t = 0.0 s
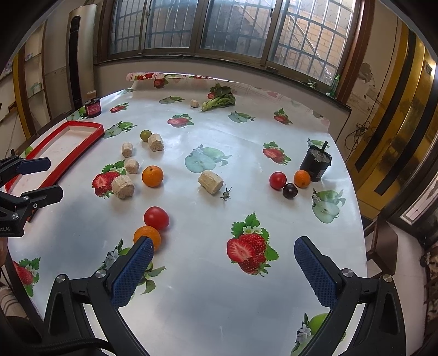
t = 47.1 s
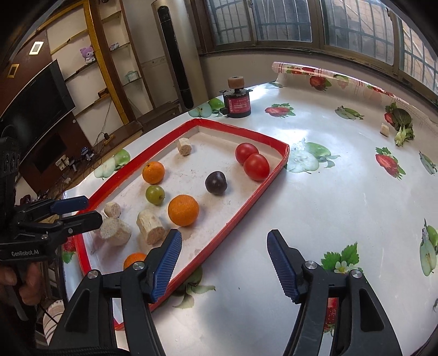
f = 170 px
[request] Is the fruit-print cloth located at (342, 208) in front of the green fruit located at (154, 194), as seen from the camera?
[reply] yes
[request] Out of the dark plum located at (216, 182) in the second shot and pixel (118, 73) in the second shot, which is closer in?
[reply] the dark plum located at (216, 182) in the second shot
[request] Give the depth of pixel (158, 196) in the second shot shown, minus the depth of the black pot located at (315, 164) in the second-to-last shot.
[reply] -11.1 cm
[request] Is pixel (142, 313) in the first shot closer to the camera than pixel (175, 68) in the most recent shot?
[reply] yes
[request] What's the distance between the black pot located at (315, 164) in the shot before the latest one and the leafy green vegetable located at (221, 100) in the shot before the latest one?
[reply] 38.2 cm
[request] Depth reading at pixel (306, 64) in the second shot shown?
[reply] 89.6 cm
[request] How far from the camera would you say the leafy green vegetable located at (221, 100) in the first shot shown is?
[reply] 52.1 cm
